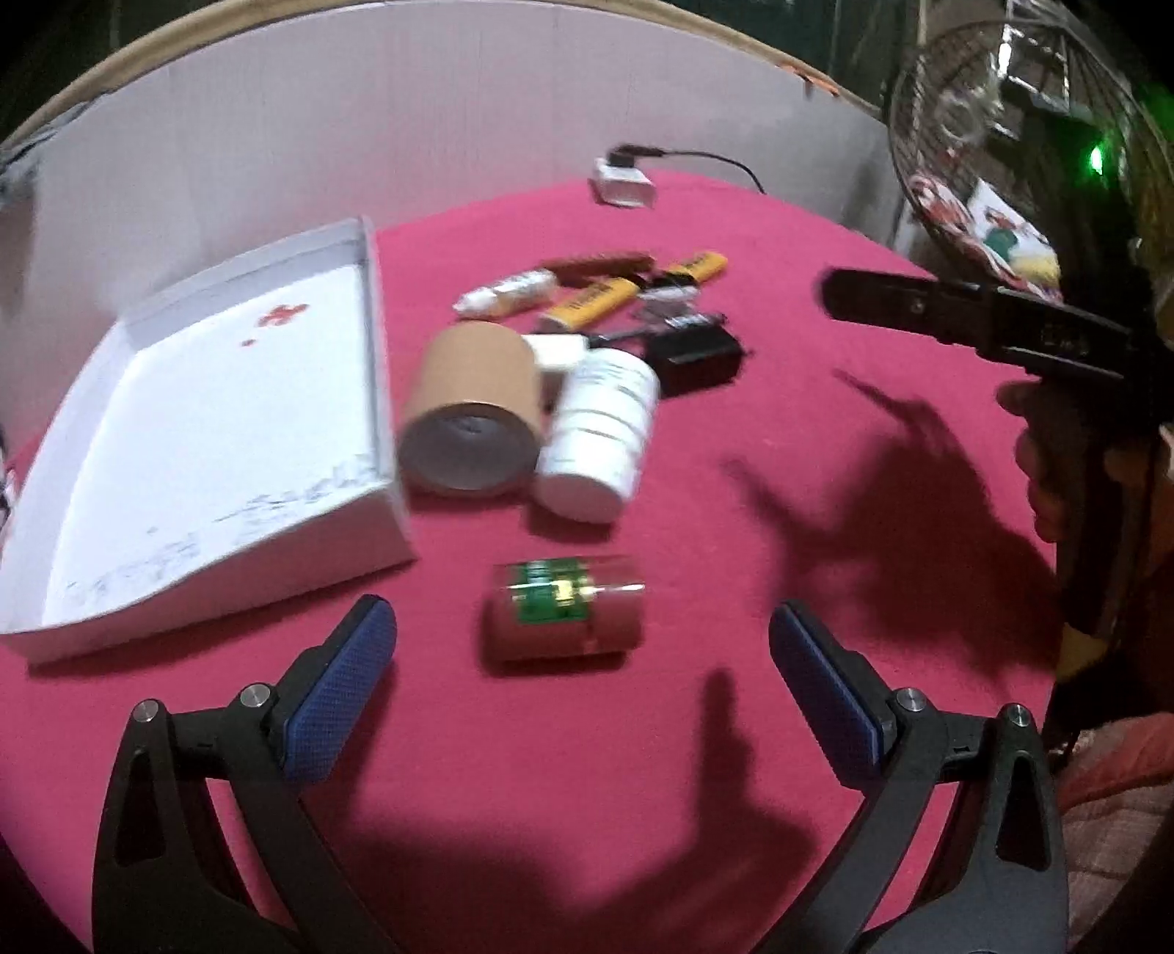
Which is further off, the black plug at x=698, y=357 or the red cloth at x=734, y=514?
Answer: The black plug
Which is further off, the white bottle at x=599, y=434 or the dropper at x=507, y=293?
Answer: The dropper
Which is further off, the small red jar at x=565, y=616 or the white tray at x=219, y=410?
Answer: The white tray
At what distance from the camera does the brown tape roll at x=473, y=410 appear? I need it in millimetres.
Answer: 133 mm
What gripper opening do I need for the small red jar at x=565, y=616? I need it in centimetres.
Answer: 2.8 cm
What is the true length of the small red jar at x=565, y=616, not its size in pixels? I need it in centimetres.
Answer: 4.1 cm
